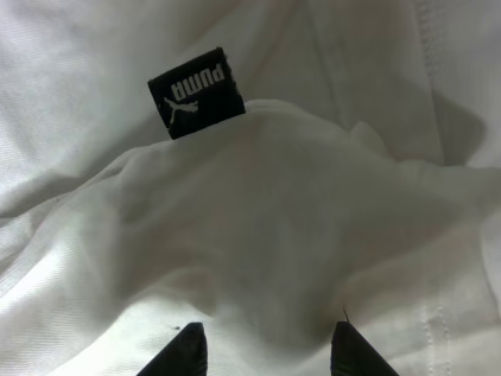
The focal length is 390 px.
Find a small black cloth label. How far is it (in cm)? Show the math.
Pixel: (195, 93)
Opposite edges: (158, 110), (232, 79)
Size in pixels = √((232 − 158)² + (110 − 79)²) = 80 px
Actual size ≈ 2.0 cm
Distance from the camera = focal length × actual size ÷ size in pixels = 390 × 2.0 ÷ 80 = 9.8 cm
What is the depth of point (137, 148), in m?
0.105
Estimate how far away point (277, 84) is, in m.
0.104
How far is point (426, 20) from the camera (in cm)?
10.2
